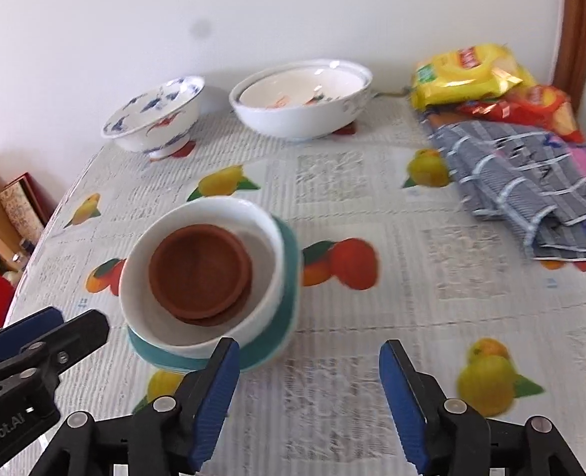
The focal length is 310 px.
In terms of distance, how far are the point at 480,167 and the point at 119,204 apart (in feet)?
1.474

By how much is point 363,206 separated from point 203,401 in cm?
26.5

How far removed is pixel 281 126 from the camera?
361 millimetres

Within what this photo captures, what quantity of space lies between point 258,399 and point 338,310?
0.310 feet

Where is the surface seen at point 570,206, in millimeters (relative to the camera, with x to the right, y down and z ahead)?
(288, -43, 225)

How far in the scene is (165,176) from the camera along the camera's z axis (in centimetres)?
41.2

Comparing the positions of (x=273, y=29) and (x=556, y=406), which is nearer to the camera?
(x=556, y=406)

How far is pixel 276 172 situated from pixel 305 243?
114mm

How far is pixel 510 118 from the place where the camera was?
340 mm

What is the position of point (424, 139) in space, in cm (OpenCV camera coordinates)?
(17.2, -13.4, 37.1)

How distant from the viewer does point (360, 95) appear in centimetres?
34.5

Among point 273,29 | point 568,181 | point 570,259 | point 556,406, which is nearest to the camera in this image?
point 556,406

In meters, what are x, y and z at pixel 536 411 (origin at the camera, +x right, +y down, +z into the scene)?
(0.181, 0.125, 0.149)

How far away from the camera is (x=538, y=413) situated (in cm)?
14.7

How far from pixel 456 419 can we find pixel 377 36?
543 mm

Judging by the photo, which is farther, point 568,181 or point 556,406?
point 568,181

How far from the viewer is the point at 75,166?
2.011ft

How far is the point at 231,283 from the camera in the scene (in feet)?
0.670

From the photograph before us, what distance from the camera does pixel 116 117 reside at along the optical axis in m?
0.441

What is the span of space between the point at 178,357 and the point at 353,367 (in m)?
0.126

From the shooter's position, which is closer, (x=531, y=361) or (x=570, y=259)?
(x=531, y=361)

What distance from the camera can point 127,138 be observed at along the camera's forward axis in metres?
0.380

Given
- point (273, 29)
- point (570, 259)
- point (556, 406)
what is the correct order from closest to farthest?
1. point (556, 406)
2. point (570, 259)
3. point (273, 29)
